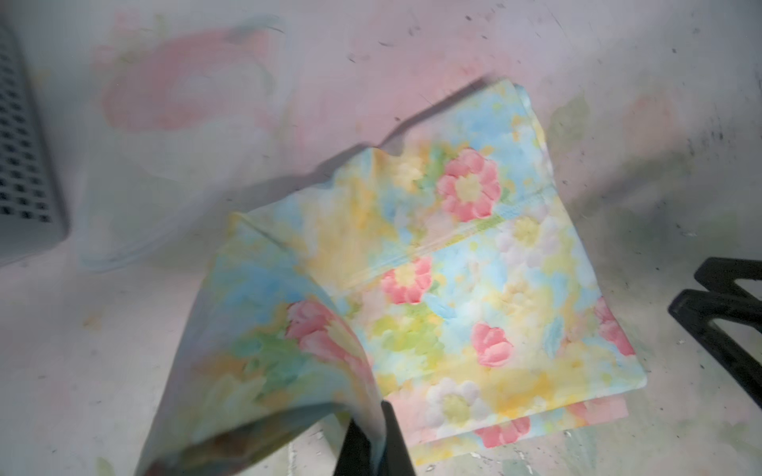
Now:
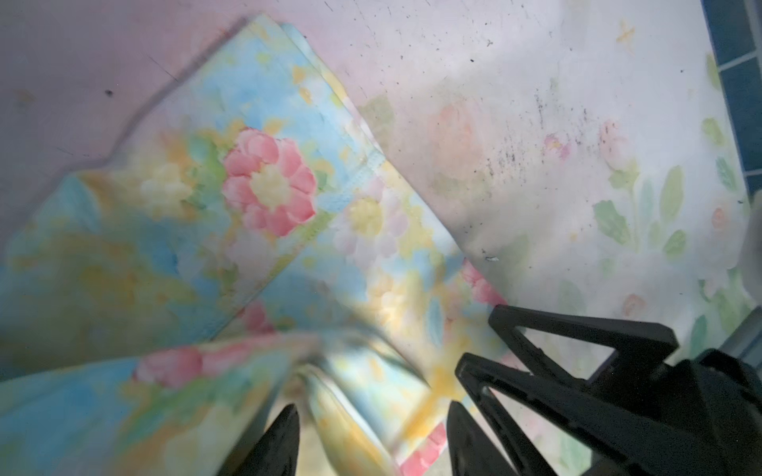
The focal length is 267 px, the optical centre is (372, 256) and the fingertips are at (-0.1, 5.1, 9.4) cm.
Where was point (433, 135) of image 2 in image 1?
[627, 122]
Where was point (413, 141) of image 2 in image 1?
[606, 130]
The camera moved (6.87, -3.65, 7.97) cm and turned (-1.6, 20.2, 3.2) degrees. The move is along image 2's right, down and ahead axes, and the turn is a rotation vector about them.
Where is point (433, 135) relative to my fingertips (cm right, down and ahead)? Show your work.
Same point in image 1: (627, 122)
Lens distortion: small
Corrected for the turn = (627, 122) rotated by (1.6, -20.2, -3.2) degrees = (484, 133)
Shift in x = 484 − 433 = 51 px
Pixels from centre = 484 − 372 = 112 px
Depth = (focal length × move right − pixels from centre × move ahead) ÷ shift = (267 × 6.87 − 112 × 7.97) ÷ 51 = (1834.29 − 892.64) ÷ 51 = 941.65 ÷ 51 = 18.5 cm
Right of the camera ≈ 4.2 cm
Down from the camera ≈ -7.8 cm
Offset = (right, down, depth) − fingertips = (4.2, -7.8, 18.5) − (-0.1, 5.1, 9.4) = (4.3, -12.9, 9.1) cm
Between the fingers? no
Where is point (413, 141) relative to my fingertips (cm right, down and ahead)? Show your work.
Same point in image 1: (606, 130)
Lens distortion: small
Corrected for the turn = (606, 130) rotated by (1.6, -20.2, -3.2) degrees = (471, 138)
Shift in x = 471 − 413 = 58 px
Pixels from centre = 471 − 372 = 99 px
Depth = (focal length × move right − pixels from centre × move ahead) ÷ shift = (267 × 6.87 − 99 × 7.97) ÷ 58 = (1834.29 − 789.03) ÷ 58 = 1045.26 ÷ 58 = 18.0 cm
Right of the camera ≈ 2.8 cm
Down from the camera ≈ -7.2 cm
Offset = (right, down, depth) − fingertips = (2.8, -7.2, 18.0) − (-0.1, 5.1, 9.4) = (2.9, -12.3, 8.6) cm
Between the fingers? no
